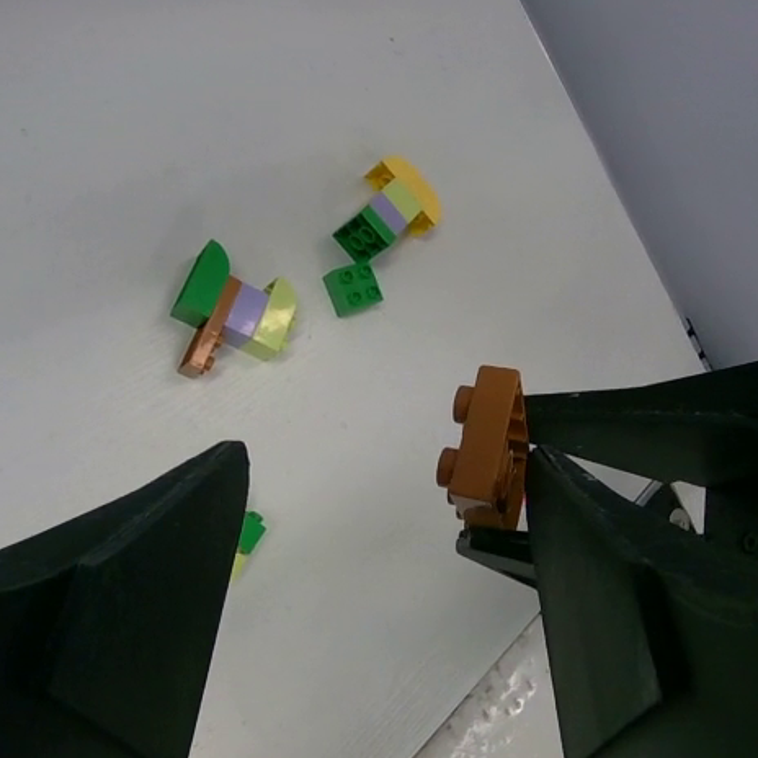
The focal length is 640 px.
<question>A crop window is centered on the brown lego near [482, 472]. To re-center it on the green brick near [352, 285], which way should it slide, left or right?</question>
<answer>left</answer>
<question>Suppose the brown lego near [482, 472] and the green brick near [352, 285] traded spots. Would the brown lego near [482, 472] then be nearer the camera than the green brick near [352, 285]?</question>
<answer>no</answer>
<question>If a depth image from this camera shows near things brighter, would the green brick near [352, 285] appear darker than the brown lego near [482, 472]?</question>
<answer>yes</answer>
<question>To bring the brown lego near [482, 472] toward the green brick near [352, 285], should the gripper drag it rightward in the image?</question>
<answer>no</answer>
